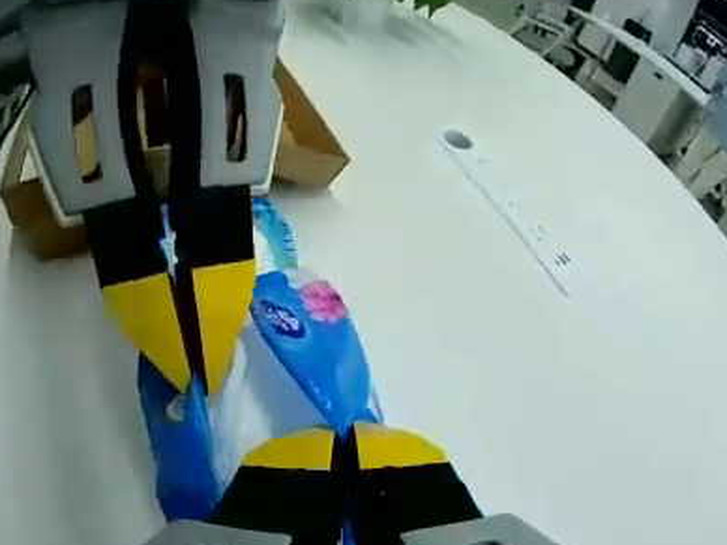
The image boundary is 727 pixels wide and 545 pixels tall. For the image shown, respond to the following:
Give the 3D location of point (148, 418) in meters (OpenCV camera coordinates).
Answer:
(-0.073, 0.052, 0.116)

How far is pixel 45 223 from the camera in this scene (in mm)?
244

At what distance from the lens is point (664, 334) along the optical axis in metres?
0.37

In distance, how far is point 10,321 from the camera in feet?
0.75

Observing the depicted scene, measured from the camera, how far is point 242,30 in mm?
97

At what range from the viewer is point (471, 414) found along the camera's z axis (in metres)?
0.28

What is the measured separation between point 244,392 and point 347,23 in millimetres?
805

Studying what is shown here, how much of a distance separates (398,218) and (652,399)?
336 mm

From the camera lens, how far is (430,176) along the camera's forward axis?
1.438ft

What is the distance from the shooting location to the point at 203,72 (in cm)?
9.6

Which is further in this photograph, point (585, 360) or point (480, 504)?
point (585, 360)

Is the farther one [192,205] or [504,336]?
[504,336]

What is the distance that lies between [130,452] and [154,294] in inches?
7.24

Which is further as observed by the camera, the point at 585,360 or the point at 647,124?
the point at 647,124

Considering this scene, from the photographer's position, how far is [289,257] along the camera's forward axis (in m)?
0.28

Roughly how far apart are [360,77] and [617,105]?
9.473 feet

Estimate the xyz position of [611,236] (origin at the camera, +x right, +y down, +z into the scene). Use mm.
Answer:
(335, -43, 456)
